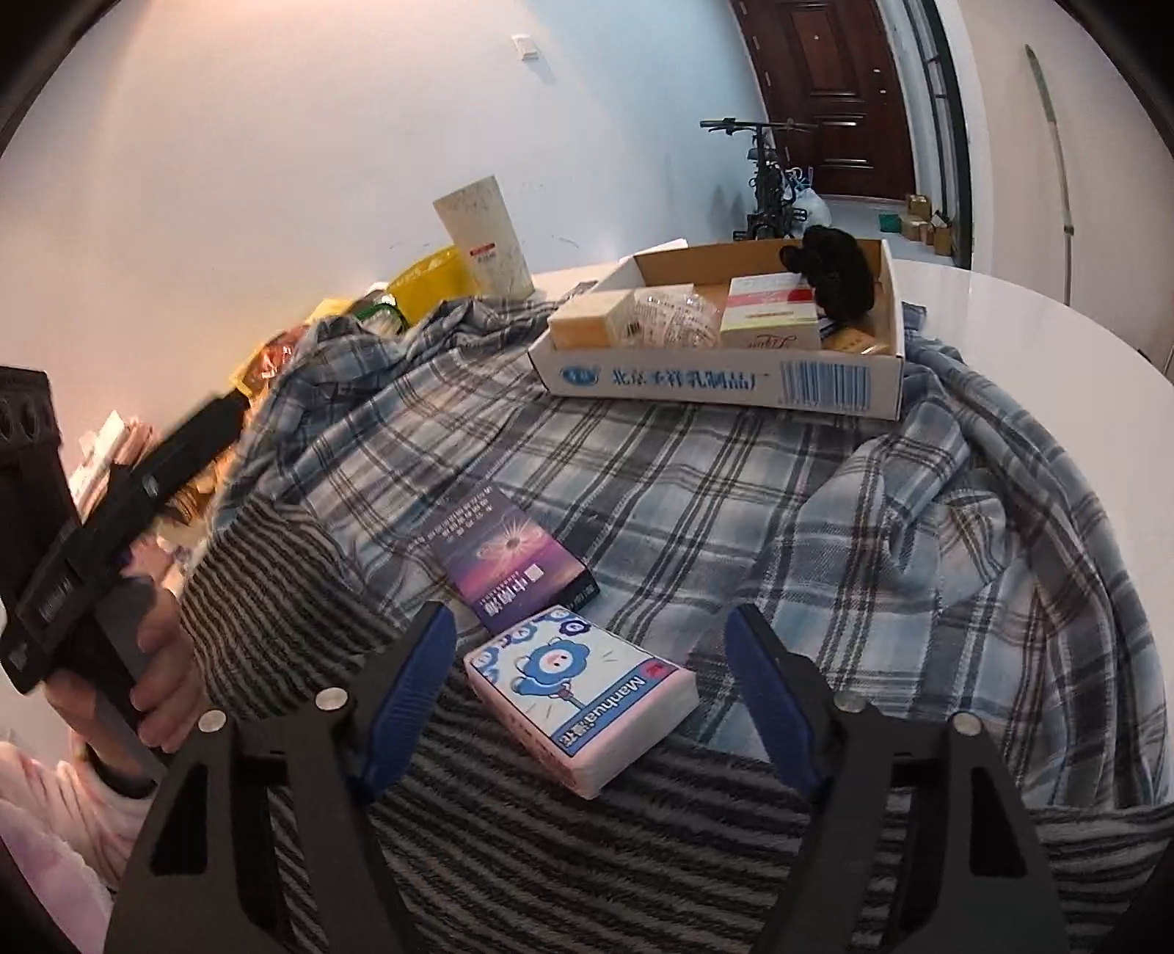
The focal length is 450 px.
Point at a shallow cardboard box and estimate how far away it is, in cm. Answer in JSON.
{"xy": [734, 378], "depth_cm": 23.5}
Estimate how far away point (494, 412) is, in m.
0.334
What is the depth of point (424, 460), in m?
0.322
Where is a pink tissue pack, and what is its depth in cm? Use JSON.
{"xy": [582, 696], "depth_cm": 13.0}
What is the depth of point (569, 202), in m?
1.187
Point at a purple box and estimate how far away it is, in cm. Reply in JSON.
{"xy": [507, 561], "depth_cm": 20.7}
